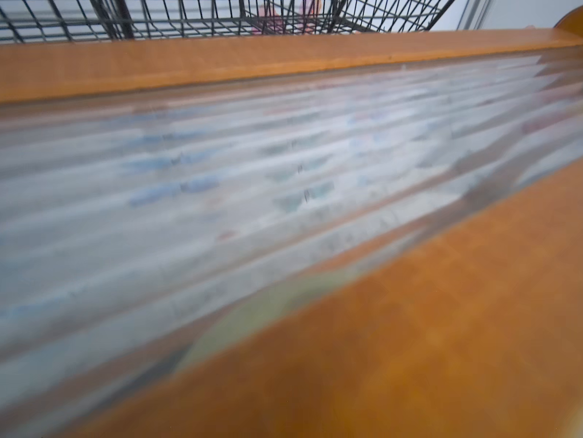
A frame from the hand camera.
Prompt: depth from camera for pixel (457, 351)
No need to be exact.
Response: Approximately 2 inches

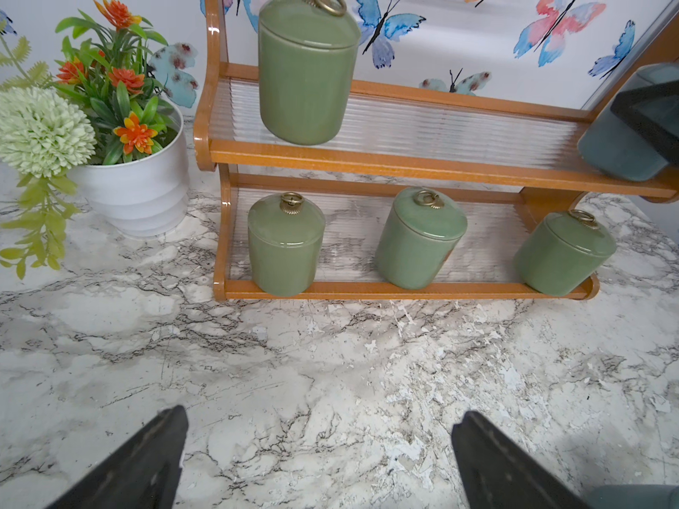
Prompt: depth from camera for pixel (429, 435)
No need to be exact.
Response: Approximately 11 inches

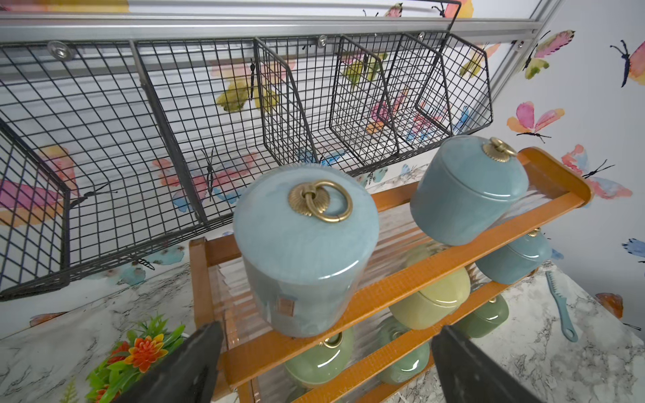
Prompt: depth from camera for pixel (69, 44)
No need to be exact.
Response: Approximately 7 inches

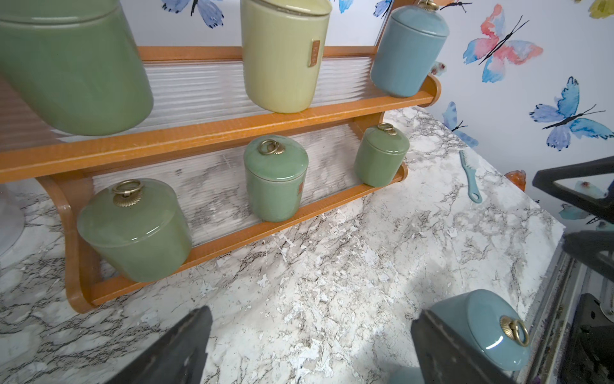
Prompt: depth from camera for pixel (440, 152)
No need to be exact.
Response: Approximately 21 inches

